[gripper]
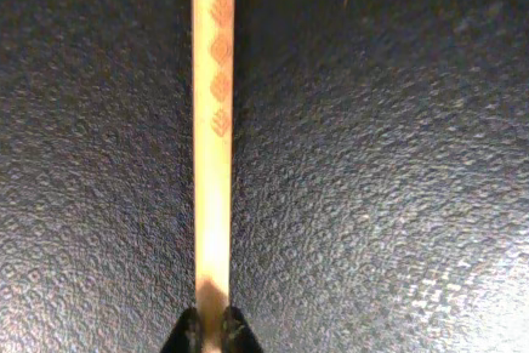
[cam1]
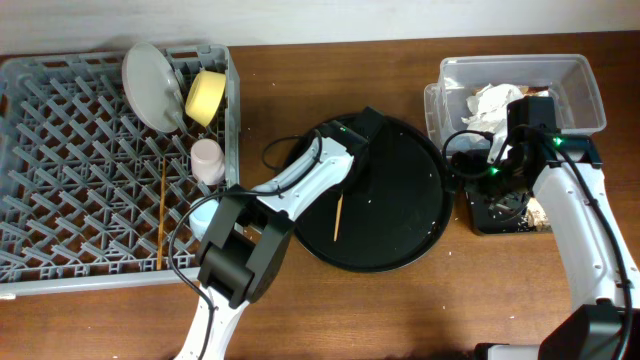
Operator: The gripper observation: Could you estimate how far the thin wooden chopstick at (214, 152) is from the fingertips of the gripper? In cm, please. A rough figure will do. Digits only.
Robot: 4
